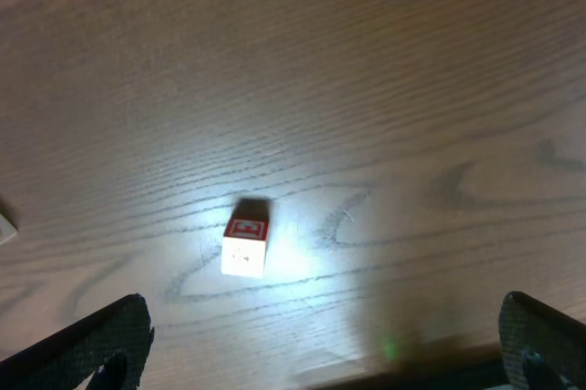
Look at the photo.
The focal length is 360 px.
<question>What about the block at (x=247, y=231), within 10 cm of the jaw tips? Yes or no?</question>
<answer>no</answer>
